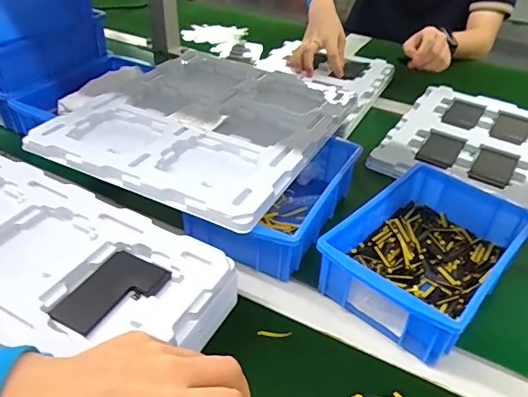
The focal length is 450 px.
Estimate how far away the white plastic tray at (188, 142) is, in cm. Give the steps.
Endpoints: (23, 148), (353, 96)
Actual size ≈ 42.3 cm
Apparent size = sqrt((353 - 23)^2 + (148 - 96)^2) = 334 px
Distance = focal length * actual size / apparent size = 450 * 42.3 / 334 = 57.0 cm
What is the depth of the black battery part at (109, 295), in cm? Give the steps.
Endpoints: (73, 330), (150, 262)
Actual size ≈ 8.2 cm
Apparent size = sqrt((150 - 73)^2 + (330 - 262)^2) = 103 px
Distance = focal length * actual size / apparent size = 450 * 8.2 / 103 = 35.8 cm
